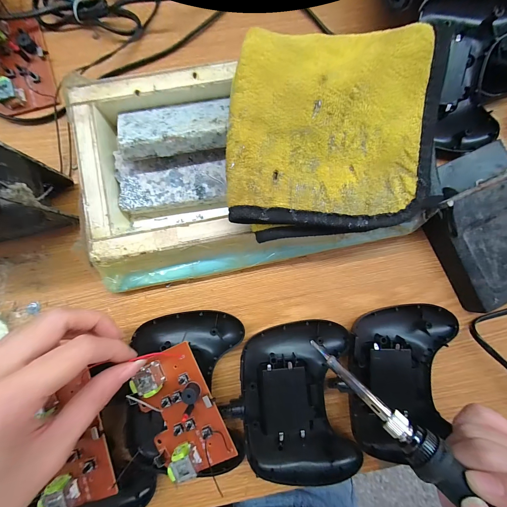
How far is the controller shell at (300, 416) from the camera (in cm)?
20.3
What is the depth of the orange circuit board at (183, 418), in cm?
18.2
